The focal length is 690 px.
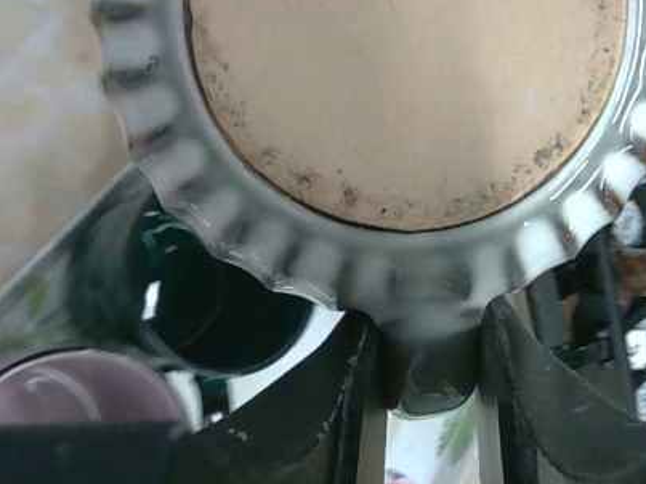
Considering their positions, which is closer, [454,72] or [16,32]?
[454,72]

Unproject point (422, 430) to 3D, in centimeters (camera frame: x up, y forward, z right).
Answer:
(-13.0, 47.7, 7.0)

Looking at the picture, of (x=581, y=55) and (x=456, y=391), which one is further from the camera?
(x=456, y=391)

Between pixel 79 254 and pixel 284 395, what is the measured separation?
0.263 metres

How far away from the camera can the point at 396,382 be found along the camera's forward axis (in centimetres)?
12.6

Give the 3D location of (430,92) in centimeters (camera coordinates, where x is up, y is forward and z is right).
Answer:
(2.3, 10.5, 1.7)

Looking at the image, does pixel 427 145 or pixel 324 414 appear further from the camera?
pixel 427 145

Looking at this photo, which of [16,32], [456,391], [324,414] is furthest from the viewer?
[16,32]

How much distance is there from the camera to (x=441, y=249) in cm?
11.1

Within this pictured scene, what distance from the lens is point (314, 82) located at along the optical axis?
0.352ft

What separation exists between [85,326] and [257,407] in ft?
0.870

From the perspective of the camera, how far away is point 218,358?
311 millimetres

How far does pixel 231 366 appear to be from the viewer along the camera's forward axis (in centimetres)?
29.6

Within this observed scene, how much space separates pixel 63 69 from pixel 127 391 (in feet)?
0.558

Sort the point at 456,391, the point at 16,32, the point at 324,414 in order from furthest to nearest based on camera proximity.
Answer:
the point at 16,32 → the point at 456,391 → the point at 324,414

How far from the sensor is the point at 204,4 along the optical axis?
0.106 metres

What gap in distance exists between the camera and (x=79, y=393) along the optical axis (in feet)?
0.874

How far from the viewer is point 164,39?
0.107m

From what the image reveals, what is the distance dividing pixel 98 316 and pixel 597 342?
1.324ft

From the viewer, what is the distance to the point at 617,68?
10.2 cm

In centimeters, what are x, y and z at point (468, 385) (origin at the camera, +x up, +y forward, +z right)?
(-2.7, 12.8, 2.7)
